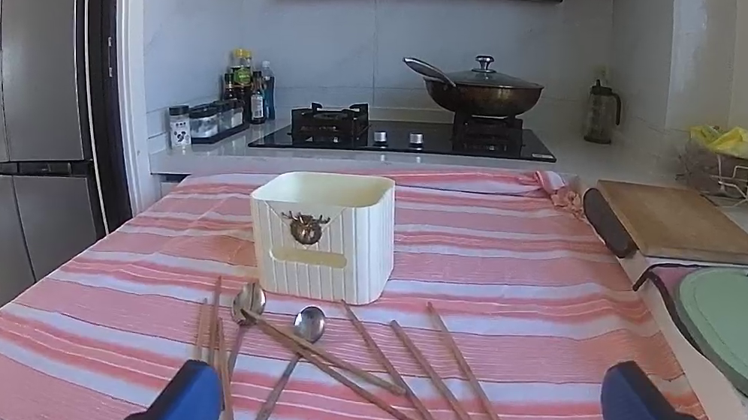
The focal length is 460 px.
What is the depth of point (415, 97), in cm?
151.2
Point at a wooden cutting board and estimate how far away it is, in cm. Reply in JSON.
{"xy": [674, 223], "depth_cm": 61.9}
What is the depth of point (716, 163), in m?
0.82
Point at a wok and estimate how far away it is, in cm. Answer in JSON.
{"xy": [482, 91], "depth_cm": 109.0}
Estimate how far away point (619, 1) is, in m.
1.24
